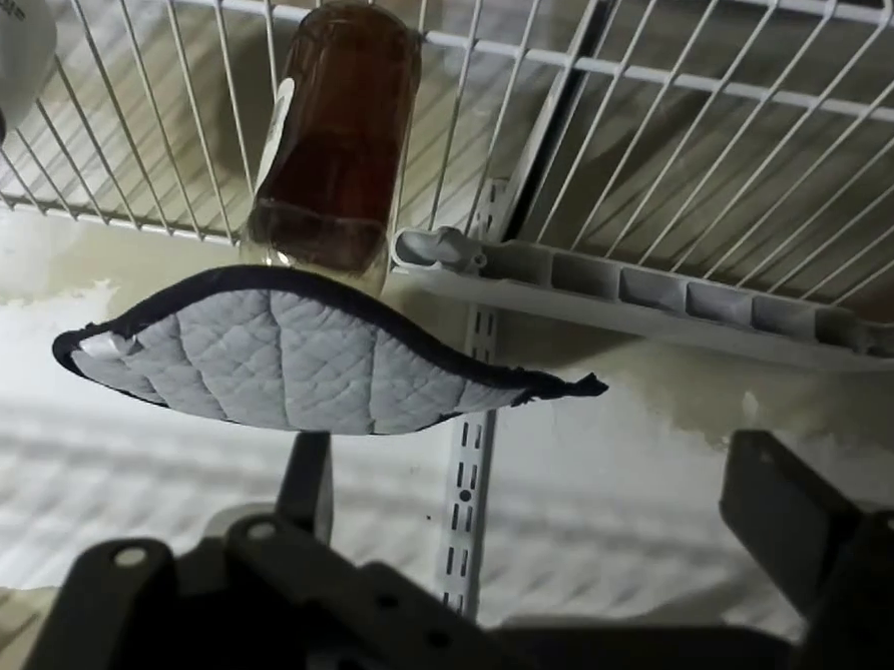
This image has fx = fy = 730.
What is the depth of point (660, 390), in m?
0.601
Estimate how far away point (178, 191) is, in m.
0.558
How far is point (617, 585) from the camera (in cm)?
54.8
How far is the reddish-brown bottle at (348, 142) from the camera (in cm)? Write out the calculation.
Actual size: about 6.3 cm
Edge pixels: (271, 125), (401, 154)
Size in pixels = sqrt((401 - 271)^2 + (154 - 125)^2) = 133 px
Distance = focal length * actual size / size in pixels = 730 * 6.3 / 133 = 34.6 cm
